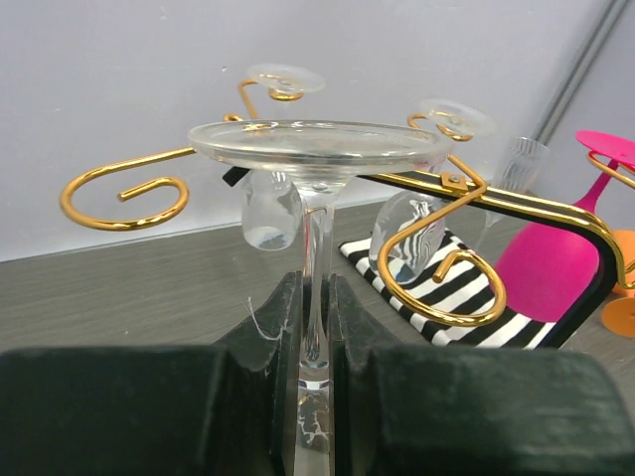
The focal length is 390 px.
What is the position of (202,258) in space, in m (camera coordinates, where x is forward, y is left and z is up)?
(0.553, 0.163, -0.030)

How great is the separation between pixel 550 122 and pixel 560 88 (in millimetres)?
70

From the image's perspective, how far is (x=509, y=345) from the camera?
0.500 m

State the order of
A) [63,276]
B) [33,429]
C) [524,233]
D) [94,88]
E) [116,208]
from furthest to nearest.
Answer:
[116,208] > [63,276] > [94,88] > [524,233] > [33,429]

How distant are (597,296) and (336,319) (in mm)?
251

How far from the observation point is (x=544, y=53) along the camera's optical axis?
71.9 cm

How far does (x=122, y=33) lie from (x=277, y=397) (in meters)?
0.474

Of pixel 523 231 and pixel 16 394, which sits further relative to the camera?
pixel 523 231

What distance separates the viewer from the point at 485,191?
23.6 cm

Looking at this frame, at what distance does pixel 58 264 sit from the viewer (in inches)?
19.96

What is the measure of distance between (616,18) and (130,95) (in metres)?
0.833

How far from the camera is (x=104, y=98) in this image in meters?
0.449

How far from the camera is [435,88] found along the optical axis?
2.163 ft

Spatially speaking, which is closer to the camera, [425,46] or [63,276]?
[63,276]

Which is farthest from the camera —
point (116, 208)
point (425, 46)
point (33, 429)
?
point (425, 46)

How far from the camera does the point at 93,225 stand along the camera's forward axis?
16.1 centimetres

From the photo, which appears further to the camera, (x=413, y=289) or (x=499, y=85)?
(x=499, y=85)

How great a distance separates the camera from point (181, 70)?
0.468 metres

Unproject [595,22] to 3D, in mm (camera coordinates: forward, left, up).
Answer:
(716, -517, 401)

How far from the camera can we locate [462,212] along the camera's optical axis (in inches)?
29.61

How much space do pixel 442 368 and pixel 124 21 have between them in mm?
499

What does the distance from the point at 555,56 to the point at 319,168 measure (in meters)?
0.852

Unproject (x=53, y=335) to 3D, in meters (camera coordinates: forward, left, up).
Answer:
(0.428, 0.293, -0.108)
